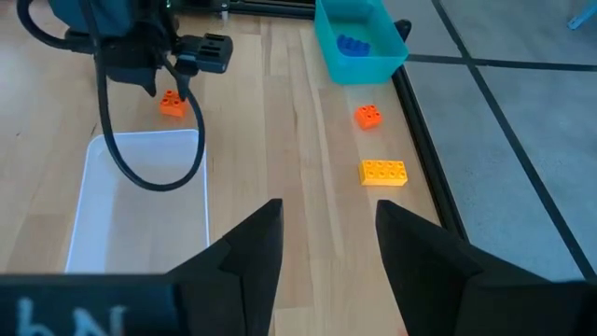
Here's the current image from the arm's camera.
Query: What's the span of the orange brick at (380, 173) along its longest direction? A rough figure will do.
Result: 7 cm
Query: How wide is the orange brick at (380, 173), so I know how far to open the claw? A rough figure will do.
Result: 4 cm
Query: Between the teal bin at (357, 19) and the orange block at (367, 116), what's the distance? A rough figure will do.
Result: 26 cm
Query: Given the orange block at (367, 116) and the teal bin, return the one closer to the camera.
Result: The orange block
